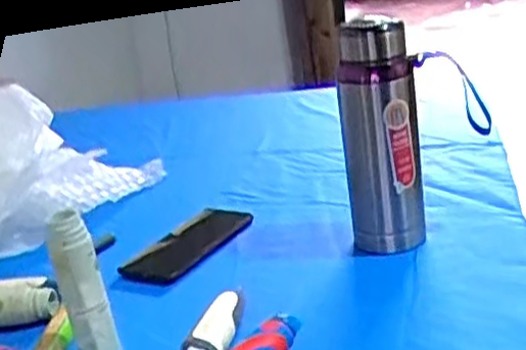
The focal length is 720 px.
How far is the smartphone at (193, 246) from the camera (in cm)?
81.5
